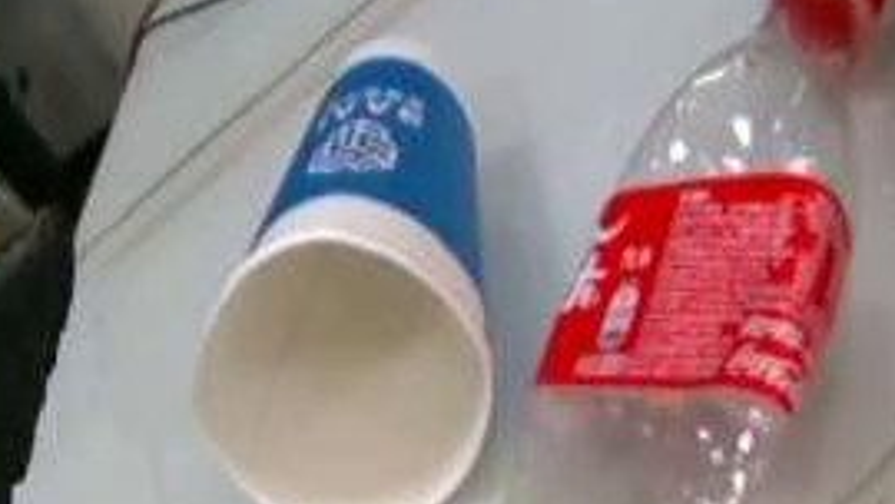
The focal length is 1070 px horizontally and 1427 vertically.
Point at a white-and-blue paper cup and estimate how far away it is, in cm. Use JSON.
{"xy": [362, 306], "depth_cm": 32.8}
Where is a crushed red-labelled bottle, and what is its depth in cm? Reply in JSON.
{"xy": [648, 462], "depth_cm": 24.8}
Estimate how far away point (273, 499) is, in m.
0.334
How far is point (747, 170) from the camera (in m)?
0.259
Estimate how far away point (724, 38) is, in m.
0.364
